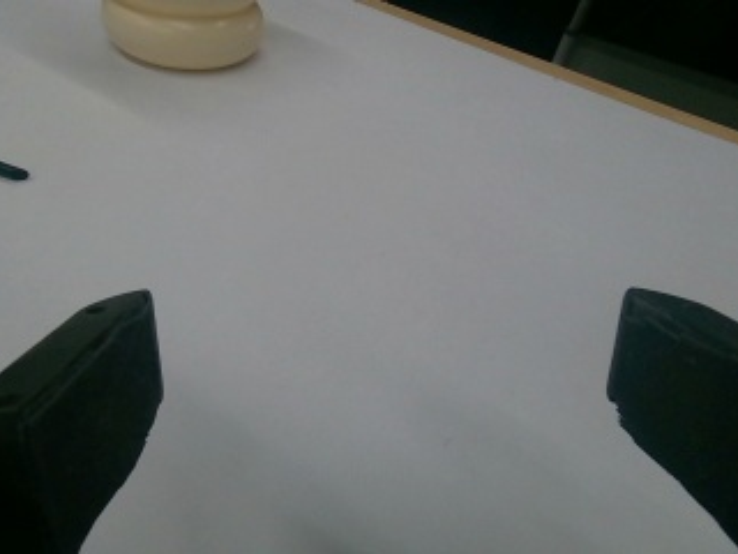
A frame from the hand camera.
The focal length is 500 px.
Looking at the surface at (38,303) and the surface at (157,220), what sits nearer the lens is the surface at (38,303).
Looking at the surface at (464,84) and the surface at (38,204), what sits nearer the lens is the surface at (38,204).
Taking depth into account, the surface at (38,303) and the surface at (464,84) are 318 millimeters apart.
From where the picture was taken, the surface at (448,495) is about 152 millimeters away.
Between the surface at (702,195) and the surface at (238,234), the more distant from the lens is the surface at (702,195).
